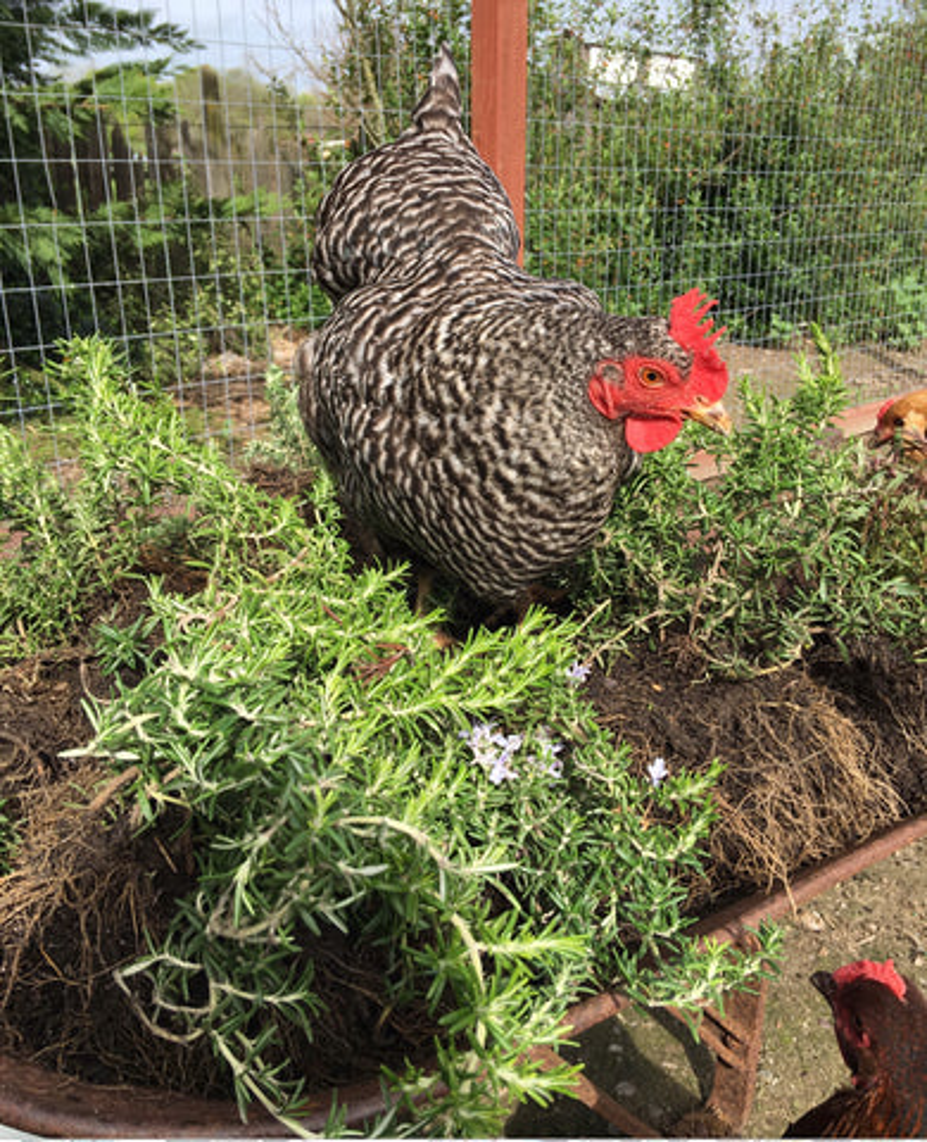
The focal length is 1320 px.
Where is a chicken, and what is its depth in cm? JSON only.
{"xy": [481, 367], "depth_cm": 71.2}
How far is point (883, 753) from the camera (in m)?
0.753
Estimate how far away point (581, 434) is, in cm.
70.2
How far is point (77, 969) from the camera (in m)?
0.597
